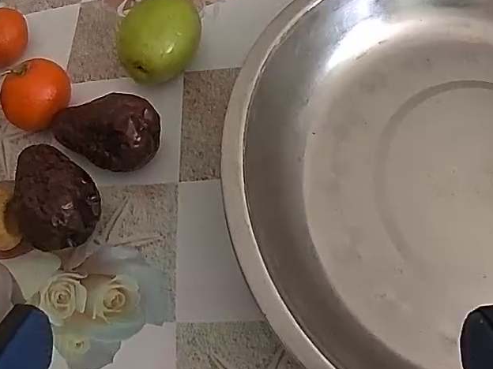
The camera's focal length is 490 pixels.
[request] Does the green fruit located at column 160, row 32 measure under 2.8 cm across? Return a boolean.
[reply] false
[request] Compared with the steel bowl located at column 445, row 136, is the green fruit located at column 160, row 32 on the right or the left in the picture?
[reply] left
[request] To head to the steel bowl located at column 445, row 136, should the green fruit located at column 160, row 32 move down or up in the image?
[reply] down
